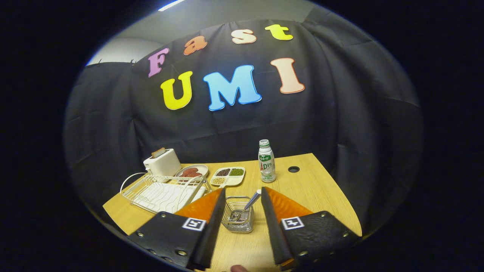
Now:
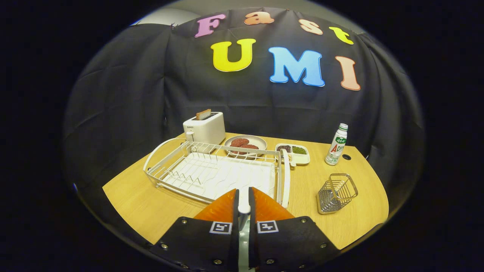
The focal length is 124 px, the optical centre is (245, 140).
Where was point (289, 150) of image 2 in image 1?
[227, 173]
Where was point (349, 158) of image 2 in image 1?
[297, 169]
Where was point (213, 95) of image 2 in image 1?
[170, 131]
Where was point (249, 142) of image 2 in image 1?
[197, 171]
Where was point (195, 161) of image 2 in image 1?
[155, 188]
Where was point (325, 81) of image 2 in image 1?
[262, 93]
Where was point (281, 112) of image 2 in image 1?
[226, 136]
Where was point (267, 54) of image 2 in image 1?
[203, 83]
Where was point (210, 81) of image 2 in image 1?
[165, 119]
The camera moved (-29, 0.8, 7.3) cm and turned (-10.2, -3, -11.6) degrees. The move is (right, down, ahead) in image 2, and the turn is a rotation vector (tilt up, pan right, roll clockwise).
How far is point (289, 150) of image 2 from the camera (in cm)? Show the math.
Same point in image 1: (227, 173)
Lens distortion: too large to triangulate
Depth by eye ≈ 55.7 cm
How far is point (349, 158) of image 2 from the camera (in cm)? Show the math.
Same point in image 1: (297, 169)
Lens distortion: too large to triangulate
Depth by eye ≈ 47.5 cm
